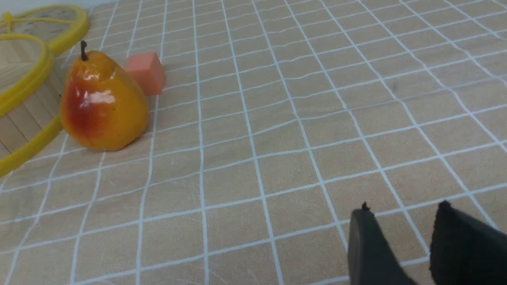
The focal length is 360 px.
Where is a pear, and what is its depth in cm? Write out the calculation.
Position in the image: (103, 104)
Edge pixels: (87, 148), (120, 67)
Apparent size = sqrt((120 - 87)^2 + (148 - 67)^2) = 87 px
Actual size: about 8.6 cm
Distance = focal length * actual size / apparent size = 360 * 8.6 / 87 = 35.6 cm
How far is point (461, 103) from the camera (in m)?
0.336
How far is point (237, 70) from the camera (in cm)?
45.3
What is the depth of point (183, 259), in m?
0.266
